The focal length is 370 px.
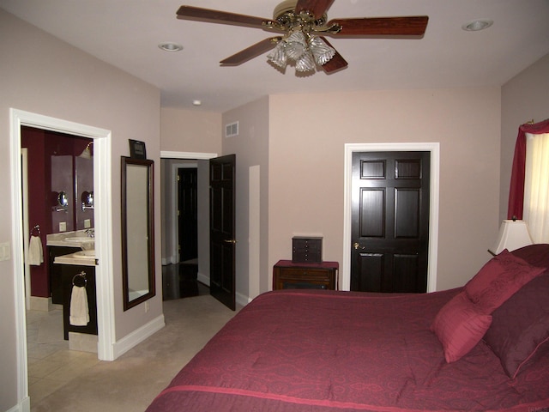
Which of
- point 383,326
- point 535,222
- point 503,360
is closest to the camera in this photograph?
point 503,360

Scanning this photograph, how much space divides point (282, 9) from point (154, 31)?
1362 millimetres

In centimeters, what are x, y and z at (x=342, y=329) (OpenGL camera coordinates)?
(38, -68, -205)

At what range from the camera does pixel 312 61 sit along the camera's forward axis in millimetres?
2156

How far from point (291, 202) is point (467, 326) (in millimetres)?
2844

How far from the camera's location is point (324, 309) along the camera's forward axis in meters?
2.39

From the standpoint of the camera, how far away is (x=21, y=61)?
8.20 ft

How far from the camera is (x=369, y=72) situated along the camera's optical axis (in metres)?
3.58

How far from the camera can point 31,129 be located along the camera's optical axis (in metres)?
4.60

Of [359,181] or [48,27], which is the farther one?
[359,181]

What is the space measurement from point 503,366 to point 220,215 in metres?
3.89

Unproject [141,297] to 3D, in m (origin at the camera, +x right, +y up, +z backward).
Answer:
(-1.41, -0.97, -3.91)

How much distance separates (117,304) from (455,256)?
11.9ft

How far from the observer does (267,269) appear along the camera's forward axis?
454 centimetres

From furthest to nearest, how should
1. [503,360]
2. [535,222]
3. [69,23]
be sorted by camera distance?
1. [535,222]
2. [69,23]
3. [503,360]

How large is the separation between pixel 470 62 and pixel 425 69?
37 cm

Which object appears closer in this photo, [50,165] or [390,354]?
[390,354]

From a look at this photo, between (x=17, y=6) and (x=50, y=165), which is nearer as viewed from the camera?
(x=17, y=6)

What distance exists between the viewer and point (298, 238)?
4.21 m

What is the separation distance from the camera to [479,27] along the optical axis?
2.57 meters

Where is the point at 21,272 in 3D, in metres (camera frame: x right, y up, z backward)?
(-1.73, -0.45, -2.53)

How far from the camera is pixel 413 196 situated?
14.0ft

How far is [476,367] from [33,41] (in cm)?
334
